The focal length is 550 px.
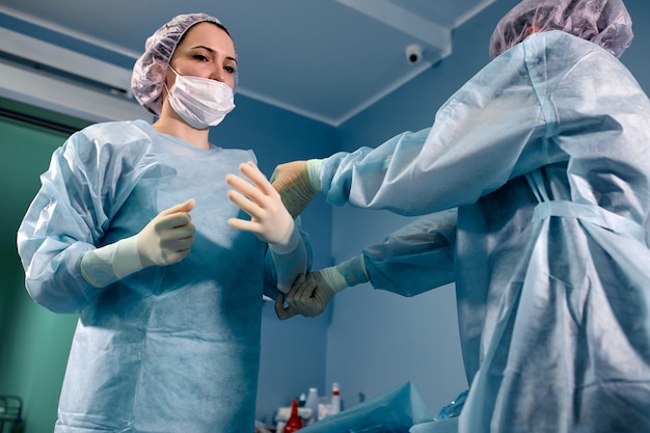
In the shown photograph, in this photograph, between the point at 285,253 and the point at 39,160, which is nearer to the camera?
the point at 285,253

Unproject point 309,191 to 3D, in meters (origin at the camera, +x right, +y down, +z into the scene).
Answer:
(-0.03, -0.06, 1.24)

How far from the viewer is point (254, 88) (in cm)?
286

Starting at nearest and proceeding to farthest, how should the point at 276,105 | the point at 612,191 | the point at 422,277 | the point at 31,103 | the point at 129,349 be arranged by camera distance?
the point at 612,191 < the point at 129,349 < the point at 422,277 < the point at 31,103 < the point at 276,105

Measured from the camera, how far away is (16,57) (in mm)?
2266

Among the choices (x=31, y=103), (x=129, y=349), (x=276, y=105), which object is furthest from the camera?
(x=276, y=105)

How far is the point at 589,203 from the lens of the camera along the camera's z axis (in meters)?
0.82

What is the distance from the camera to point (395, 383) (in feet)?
7.61

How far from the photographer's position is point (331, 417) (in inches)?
42.6

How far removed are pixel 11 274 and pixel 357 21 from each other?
8.22 ft

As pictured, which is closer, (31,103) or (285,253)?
(285,253)

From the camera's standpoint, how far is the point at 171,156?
118 centimetres

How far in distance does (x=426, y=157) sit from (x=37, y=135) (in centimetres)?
257

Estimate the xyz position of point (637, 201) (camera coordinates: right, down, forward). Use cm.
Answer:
(47, -2, 84)

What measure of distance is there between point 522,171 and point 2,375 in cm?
329

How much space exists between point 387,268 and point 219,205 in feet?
1.35

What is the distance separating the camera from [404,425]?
109cm

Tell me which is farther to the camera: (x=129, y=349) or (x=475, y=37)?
(x=475, y=37)

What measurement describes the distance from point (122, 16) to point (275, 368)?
5.59 ft

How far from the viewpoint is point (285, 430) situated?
234 cm

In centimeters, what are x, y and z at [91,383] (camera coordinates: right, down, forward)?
(-42, 30, 99)

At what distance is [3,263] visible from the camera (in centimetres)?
331

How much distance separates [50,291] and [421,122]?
1873mm
